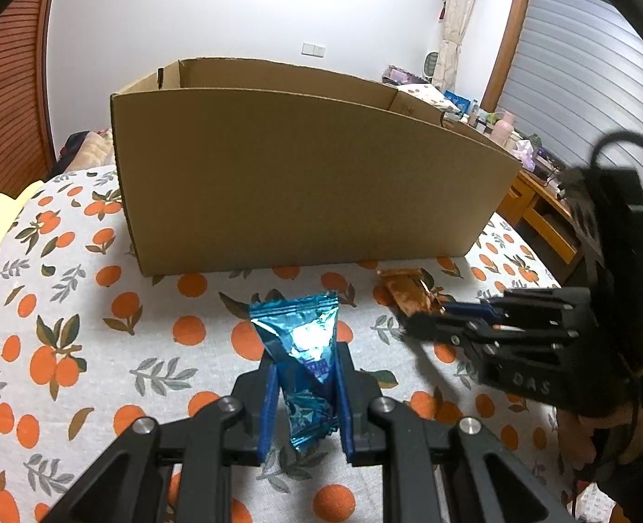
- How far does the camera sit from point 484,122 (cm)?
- 149.9 cm
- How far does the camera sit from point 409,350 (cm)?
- 17.8 cm
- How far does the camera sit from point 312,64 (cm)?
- 172.2 cm
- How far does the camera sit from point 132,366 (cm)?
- 12.3 cm
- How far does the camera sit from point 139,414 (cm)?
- 10.5 cm
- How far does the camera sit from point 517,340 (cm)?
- 11.4 cm
